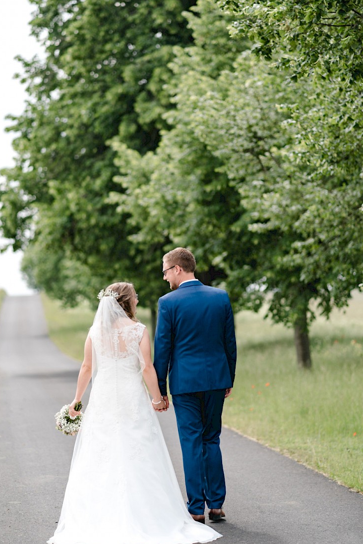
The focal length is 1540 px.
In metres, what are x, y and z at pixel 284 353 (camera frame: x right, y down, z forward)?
(3.28, 2.61, 49.06)

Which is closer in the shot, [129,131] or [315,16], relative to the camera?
[315,16]

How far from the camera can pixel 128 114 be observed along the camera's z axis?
143 feet

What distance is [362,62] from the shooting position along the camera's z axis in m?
15.2

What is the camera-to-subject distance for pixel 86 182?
1725 inches

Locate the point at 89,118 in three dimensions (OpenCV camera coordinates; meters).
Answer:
(-2.58, -4.30, 42.95)

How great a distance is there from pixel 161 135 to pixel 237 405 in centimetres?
1373

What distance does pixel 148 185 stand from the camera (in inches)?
1440

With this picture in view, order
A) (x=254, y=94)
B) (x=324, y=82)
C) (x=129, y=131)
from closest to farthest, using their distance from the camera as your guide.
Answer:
(x=324, y=82)
(x=254, y=94)
(x=129, y=131)

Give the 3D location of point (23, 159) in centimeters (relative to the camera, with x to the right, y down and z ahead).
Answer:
(-485, -346, 4723)

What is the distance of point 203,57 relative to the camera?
115 ft

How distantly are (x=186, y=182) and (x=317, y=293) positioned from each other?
151 inches

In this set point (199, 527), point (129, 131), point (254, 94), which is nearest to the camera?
point (199, 527)

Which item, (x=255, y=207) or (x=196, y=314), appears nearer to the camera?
(x=196, y=314)

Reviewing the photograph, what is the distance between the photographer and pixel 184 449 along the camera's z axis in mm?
12776

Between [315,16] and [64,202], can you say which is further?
[64,202]

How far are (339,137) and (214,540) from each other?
879 centimetres

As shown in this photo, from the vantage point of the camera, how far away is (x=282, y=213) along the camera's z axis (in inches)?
1057

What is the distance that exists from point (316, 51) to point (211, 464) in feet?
15.7

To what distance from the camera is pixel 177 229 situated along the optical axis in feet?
116

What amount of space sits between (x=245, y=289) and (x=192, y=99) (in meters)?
6.13

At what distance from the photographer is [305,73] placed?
15.9 metres

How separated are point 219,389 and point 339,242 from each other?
43.3 feet
